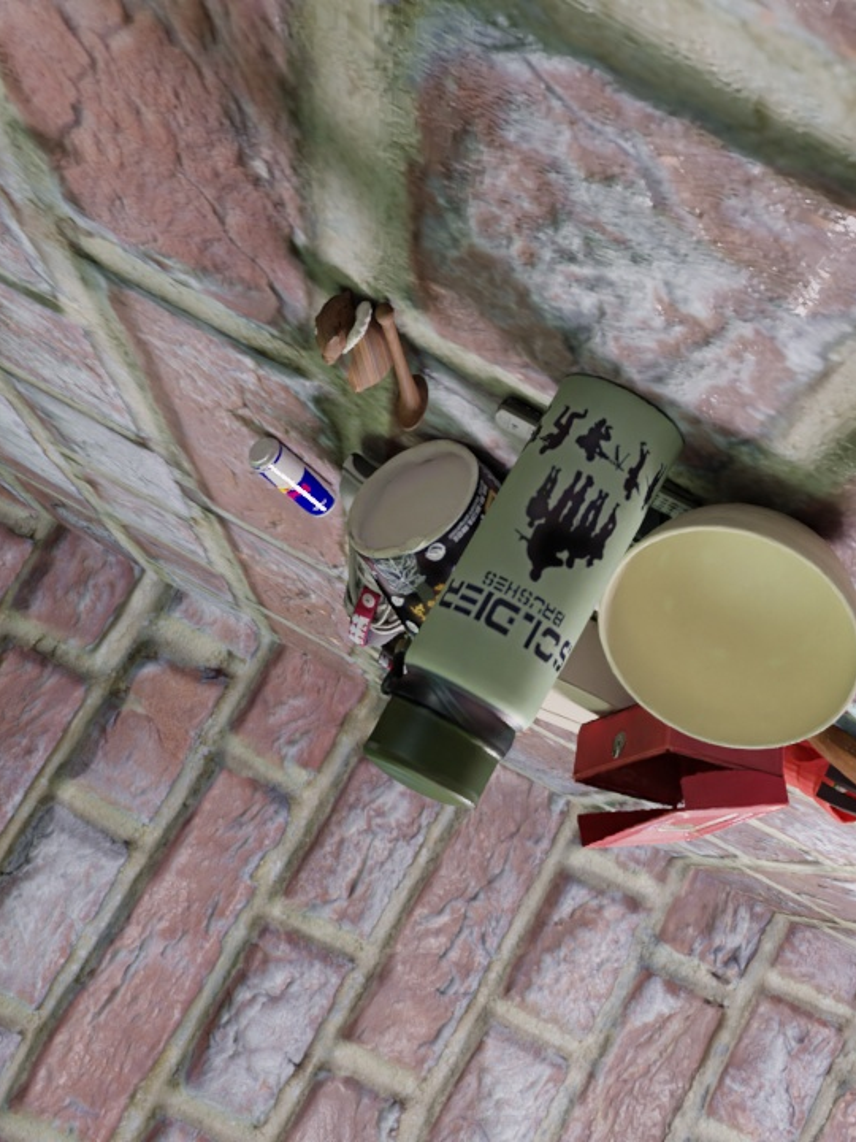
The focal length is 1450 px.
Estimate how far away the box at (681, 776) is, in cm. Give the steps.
Opposite edges: (573, 777), (782, 758)
True span parallel to the image plane ≈ 17.6 cm
Span in the image = √((782 - 573)² + (777 - 758)²) = 210 px
Depth = focal length · true span / span in the image = 1450 · 17.6 / 210 = 121.5 cm
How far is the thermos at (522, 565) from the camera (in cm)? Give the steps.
Opposite edges: (637, 393), (407, 786)
True span parallel to the image plane ≈ 24.0 cm
Span in the image = √((637 - 407)² + (786 - 393)²) = 455 px
Depth = focal length · true span / span in the image = 1450 · 24.0 / 455 = 76.5 cm
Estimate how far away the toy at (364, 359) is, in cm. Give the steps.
Opposite edges: (343, 289), (406, 430)
True span parallel to the image plane ≈ 9.1 cm
Span in the image = √((406 - 343)² + (430 - 289)²) = 154 px
Depth = focal length · true span / span in the image = 1450 · 9.1 / 154 = 85.7 cm
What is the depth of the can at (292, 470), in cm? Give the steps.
Opposite edges: (252, 443), (332, 509)
True span parallel to the image plane ≈ 9.3 cm
Span in the image = √((332 - 252)² + (509 - 443)²) = 104 px
Depth = focal length · true span / span in the image = 1450 · 9.3 / 104 = 129.7 cm
